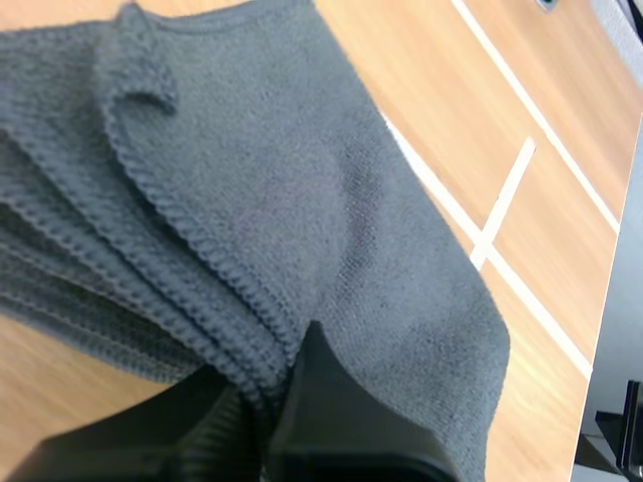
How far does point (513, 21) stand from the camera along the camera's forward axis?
365mm

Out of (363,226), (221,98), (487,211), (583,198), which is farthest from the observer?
(583,198)

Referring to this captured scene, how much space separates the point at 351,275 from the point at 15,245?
112 millimetres

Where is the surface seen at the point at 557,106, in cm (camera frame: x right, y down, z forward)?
(22.2, -12.8, 37.4)

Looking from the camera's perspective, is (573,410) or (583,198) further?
(583,198)

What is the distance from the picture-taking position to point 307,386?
0.08 meters

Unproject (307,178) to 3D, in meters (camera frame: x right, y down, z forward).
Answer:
(-0.008, -0.025, 0.163)

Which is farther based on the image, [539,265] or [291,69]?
[539,265]

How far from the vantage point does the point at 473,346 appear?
196 millimetres

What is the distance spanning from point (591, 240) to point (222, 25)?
1.148 feet

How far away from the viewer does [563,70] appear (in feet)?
1.32

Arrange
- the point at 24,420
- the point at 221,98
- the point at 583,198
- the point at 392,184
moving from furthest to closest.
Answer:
the point at 583,198 > the point at 392,184 > the point at 221,98 > the point at 24,420

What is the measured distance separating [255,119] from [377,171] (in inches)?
2.53

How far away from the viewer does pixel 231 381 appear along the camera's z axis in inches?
3.51

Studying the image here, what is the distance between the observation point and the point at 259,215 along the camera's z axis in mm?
140

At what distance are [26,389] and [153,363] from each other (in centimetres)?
4.2

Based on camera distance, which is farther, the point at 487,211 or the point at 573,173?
the point at 573,173

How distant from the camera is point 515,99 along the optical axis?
1.092ft

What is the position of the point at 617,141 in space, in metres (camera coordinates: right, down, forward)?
(0.331, -0.112, 0.442)

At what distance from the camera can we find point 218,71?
155 millimetres

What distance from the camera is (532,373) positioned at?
0.853 ft

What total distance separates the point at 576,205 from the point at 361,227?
273 millimetres

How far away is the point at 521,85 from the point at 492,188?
12.8 centimetres
